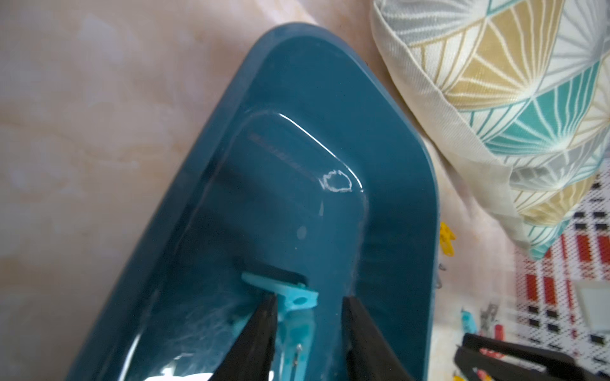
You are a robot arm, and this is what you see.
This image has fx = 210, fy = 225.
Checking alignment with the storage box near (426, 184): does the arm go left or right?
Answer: Right
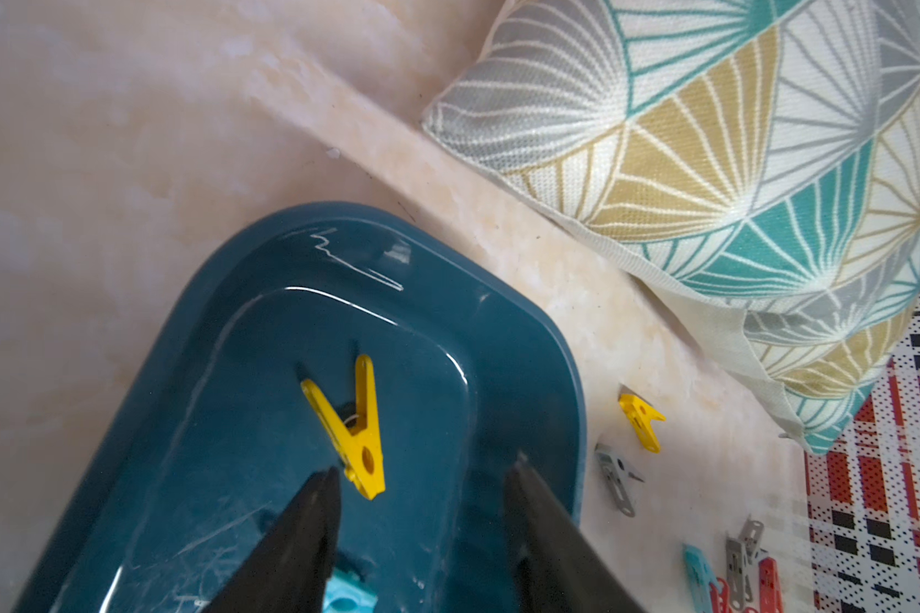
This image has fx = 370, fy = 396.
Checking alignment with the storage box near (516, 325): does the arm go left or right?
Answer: Right
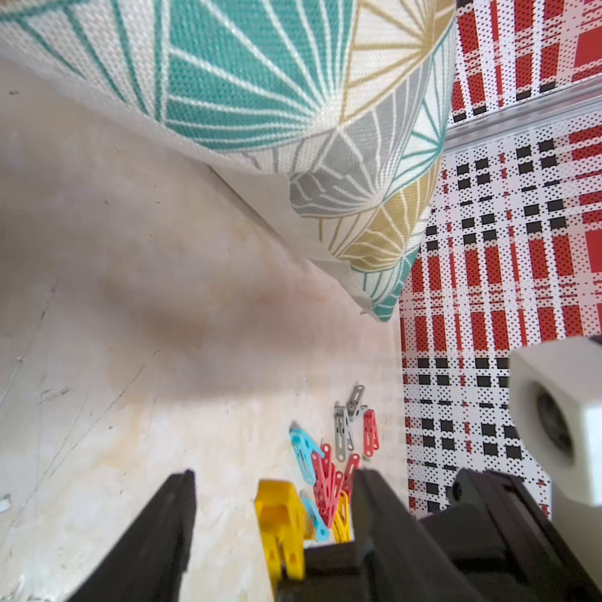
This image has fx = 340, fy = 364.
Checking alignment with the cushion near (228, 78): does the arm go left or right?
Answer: Left
